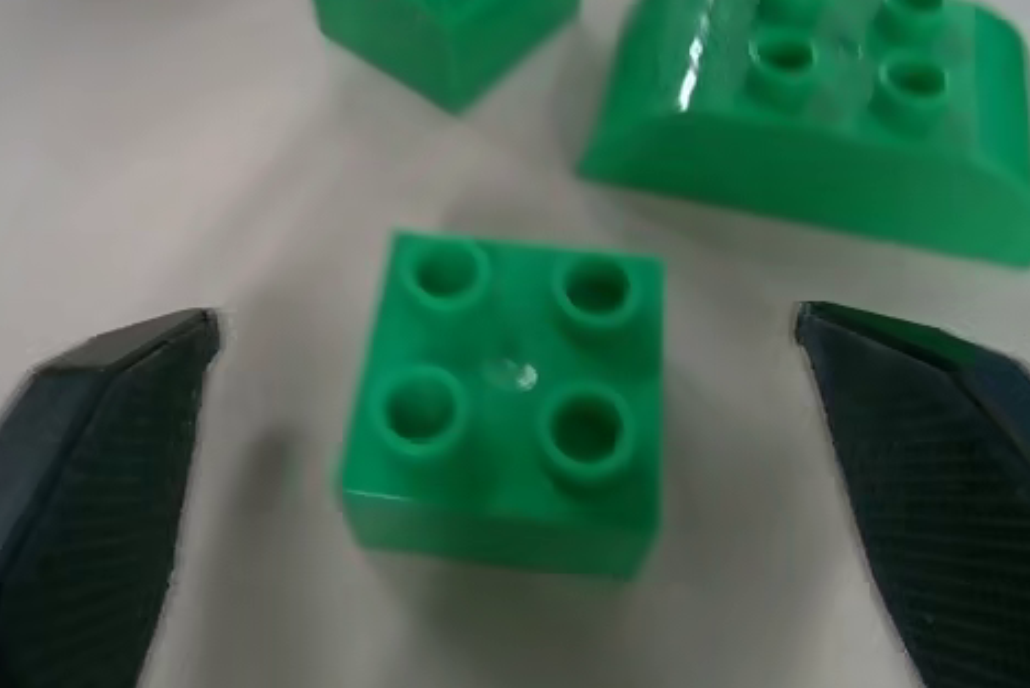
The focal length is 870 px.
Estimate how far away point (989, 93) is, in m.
0.11
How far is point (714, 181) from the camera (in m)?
0.12
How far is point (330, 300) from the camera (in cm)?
12.1
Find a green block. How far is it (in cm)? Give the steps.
Pixel: (506, 431)
Edge pixels: (492, 564), (527, 245)
Span in pixels = sqrt((527 - 492)**2 + (564 - 245)**2) = 321 px
Real span ~ 3.5 cm
Distance = focal length * real span / span in pixels = 870 * 3.5 / 321 = 9.5 cm
